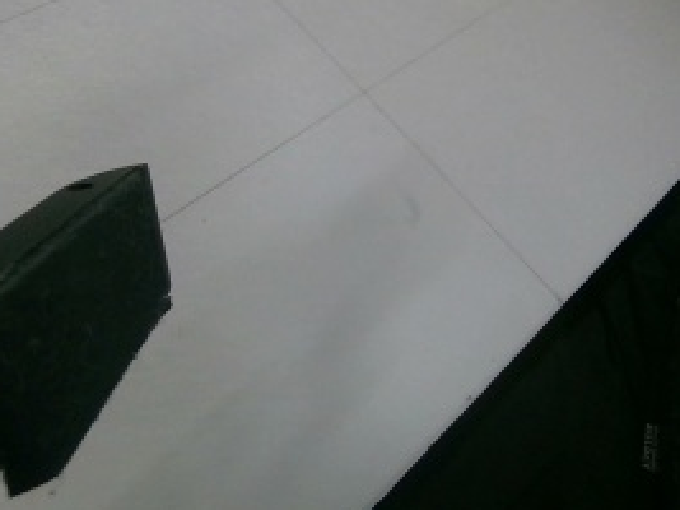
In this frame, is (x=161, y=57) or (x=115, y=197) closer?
(x=115, y=197)

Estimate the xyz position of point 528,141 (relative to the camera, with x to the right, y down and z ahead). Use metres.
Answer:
(0.075, -0.045, 0.212)

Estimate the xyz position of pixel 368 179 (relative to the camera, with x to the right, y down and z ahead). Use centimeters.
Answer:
(1.0, -2.7, 19.5)

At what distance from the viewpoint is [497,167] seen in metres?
0.205

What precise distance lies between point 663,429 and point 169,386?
161 mm

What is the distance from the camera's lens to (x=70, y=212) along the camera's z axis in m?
0.075

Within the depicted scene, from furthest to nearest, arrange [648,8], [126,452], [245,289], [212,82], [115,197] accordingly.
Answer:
[648,8], [212,82], [245,289], [126,452], [115,197]

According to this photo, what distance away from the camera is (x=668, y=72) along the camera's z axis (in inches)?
9.38

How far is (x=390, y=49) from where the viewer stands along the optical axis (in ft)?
0.713

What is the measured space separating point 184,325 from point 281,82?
3.73 inches

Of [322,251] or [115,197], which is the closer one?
[115,197]

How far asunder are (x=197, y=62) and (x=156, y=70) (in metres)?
0.014

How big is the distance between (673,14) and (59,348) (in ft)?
0.981

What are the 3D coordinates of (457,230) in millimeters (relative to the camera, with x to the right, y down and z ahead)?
(42, -9, 193)

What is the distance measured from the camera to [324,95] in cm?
20.5

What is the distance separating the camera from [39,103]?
0.610ft

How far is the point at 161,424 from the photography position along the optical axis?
15.6 centimetres

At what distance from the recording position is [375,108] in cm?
20.6

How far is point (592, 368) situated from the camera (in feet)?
0.603

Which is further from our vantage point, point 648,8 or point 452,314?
point 648,8

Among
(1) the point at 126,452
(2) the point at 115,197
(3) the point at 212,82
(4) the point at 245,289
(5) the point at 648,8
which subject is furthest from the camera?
(5) the point at 648,8

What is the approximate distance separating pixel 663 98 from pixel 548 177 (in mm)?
79

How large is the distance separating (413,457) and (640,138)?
16.3 cm
